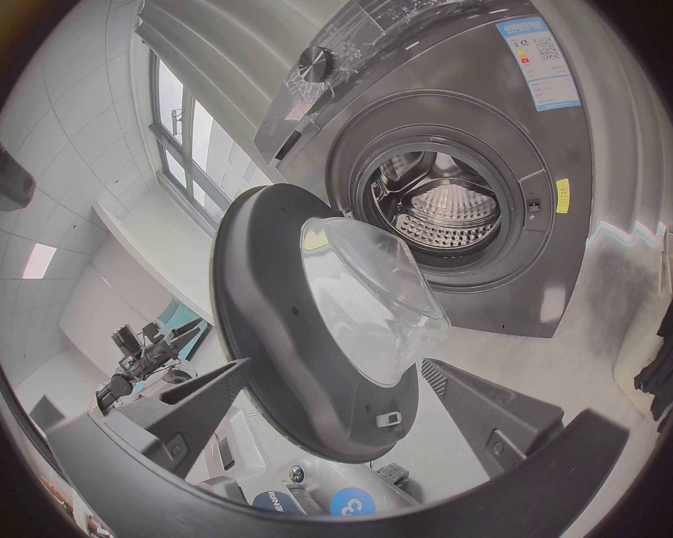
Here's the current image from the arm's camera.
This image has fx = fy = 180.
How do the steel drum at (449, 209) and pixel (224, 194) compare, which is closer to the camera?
steel drum at (449, 209)
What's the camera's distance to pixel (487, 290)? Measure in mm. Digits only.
353
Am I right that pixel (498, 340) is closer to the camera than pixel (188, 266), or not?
Yes.
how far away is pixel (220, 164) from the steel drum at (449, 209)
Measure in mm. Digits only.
2279
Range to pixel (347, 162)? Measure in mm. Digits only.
321
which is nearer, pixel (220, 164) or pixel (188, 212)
pixel (220, 164)
